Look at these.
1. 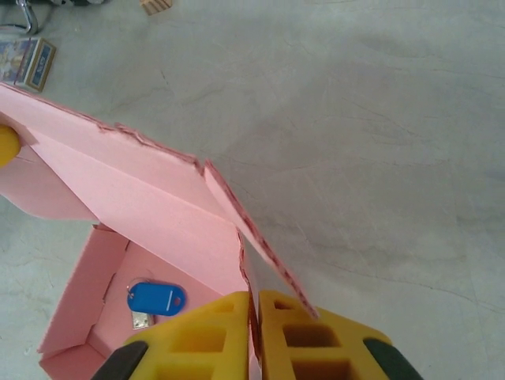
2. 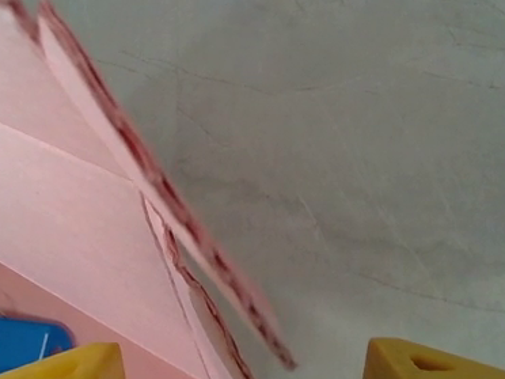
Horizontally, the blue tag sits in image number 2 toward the left.
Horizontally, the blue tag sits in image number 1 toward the left.
